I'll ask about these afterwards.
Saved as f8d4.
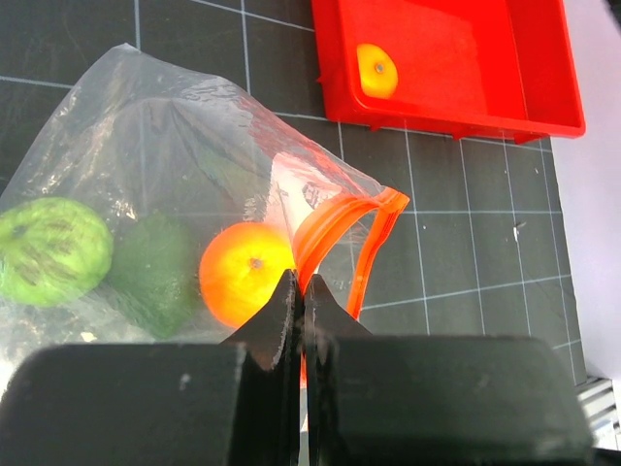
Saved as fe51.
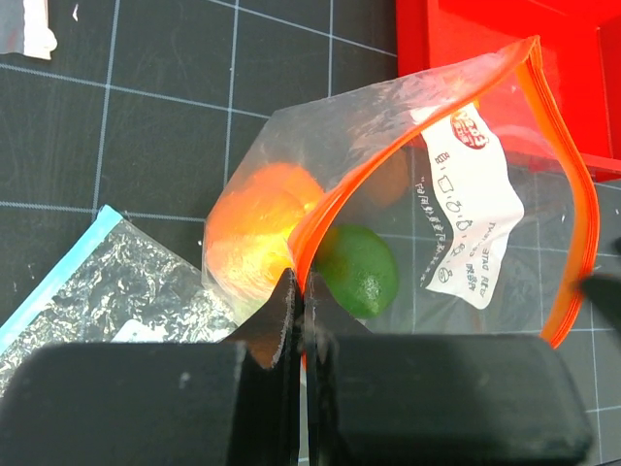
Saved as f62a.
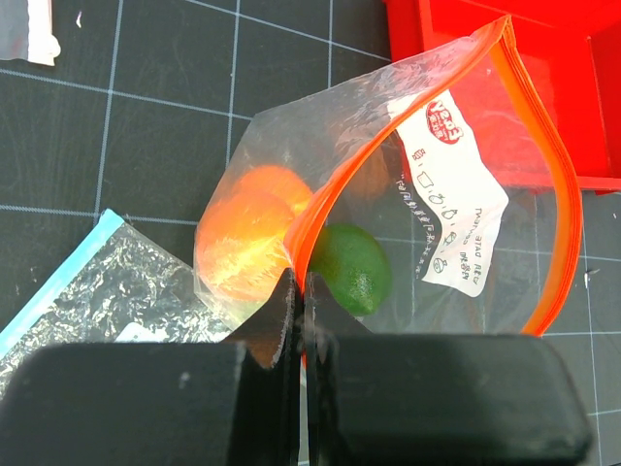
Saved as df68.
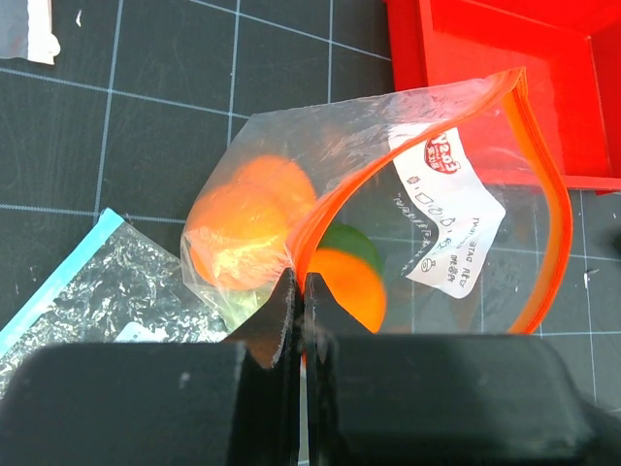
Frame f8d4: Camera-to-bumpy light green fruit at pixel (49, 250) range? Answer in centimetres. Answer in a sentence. The camera is 28 cm from the bumpy light green fruit at pixel (49, 250).
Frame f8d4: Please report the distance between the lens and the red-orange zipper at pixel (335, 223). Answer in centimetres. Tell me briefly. Somewhere near 13 cm.
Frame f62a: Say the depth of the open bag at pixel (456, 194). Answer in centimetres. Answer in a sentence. That's 20 cm.
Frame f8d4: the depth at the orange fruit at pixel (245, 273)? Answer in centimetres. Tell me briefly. Close to 24 cm.
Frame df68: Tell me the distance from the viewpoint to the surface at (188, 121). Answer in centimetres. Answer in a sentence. It's 35 cm away.
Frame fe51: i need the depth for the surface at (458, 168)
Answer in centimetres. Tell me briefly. Close to 18 cm.
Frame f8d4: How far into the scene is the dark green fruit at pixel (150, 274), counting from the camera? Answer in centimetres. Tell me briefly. About 31 cm from the camera.
